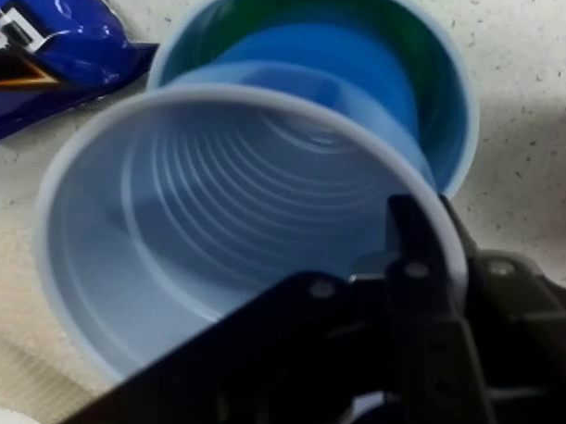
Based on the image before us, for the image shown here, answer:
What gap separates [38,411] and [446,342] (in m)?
0.341

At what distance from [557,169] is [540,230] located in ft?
0.100

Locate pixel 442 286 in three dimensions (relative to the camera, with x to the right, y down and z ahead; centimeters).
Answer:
(2.9, 1.3, 12.2)

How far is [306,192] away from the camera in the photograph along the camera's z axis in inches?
8.56

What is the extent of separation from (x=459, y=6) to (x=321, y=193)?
11.9 cm

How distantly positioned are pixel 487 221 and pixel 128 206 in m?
0.191

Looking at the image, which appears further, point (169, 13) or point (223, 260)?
point (169, 13)

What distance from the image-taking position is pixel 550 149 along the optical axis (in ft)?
0.975

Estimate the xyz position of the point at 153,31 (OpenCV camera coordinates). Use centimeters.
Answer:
(-5.9, -8.2, 30.4)

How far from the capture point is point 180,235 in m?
0.197

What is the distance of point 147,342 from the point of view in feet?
0.589

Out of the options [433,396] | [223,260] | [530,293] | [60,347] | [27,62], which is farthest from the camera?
[60,347]

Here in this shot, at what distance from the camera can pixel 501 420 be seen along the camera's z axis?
92 mm

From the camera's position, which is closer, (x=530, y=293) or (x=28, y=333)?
(x=530, y=293)

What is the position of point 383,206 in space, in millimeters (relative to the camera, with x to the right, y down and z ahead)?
(30, -2, 201)

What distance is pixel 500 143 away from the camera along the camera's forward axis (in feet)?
0.984

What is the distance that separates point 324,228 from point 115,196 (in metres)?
0.065

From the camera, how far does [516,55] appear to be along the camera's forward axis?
283mm

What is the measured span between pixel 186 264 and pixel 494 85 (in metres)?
0.166

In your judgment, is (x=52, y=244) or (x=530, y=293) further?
(x=52, y=244)

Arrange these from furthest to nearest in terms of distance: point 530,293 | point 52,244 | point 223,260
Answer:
point 223,260 > point 52,244 > point 530,293

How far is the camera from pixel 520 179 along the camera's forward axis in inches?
12.02

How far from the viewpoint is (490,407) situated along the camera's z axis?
8.6 cm
